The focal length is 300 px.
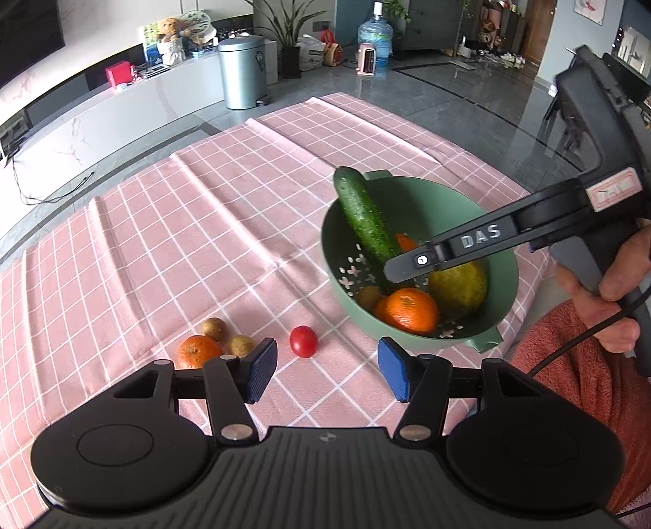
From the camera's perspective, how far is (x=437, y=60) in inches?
97.89

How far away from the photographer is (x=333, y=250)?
11.44 inches

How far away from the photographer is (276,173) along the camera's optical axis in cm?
44.8

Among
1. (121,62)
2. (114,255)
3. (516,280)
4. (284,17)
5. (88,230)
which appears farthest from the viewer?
(284,17)

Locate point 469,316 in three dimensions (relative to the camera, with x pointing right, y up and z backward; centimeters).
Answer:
(14.0, -4.4, -27.3)

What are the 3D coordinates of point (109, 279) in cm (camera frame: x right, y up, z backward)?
(-28.4, -1.0, -32.1)

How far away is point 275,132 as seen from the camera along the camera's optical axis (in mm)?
515

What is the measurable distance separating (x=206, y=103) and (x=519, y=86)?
10.955 ft

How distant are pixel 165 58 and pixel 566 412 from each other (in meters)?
1.95

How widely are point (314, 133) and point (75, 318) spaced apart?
1.632ft

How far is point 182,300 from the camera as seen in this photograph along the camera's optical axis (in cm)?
31.1

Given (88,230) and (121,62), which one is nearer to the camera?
(88,230)

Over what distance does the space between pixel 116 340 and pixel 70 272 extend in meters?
0.16

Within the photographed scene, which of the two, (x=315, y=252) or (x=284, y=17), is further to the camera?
(x=284, y=17)

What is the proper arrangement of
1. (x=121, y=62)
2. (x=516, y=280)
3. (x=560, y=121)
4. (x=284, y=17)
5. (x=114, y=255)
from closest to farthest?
(x=516, y=280), (x=114, y=255), (x=121, y=62), (x=284, y=17), (x=560, y=121)

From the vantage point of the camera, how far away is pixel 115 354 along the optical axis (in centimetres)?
26.6

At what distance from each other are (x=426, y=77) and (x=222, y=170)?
232.1 cm

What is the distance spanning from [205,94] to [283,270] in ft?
5.31

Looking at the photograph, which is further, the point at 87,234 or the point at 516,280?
the point at 87,234

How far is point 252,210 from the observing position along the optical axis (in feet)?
1.30

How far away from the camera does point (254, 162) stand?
1.521 feet

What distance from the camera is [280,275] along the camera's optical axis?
1.090 feet

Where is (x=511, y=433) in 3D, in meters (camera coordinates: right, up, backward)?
(0.041, -0.036, -0.052)
